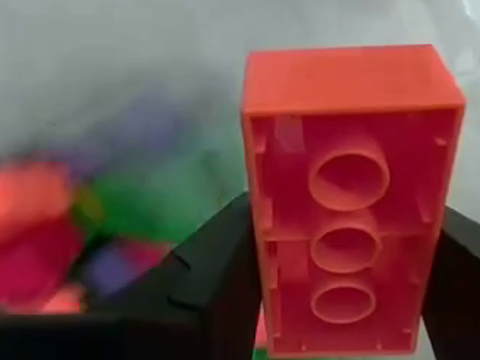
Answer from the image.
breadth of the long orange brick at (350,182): 3.1 cm
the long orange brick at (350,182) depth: 7.7 cm
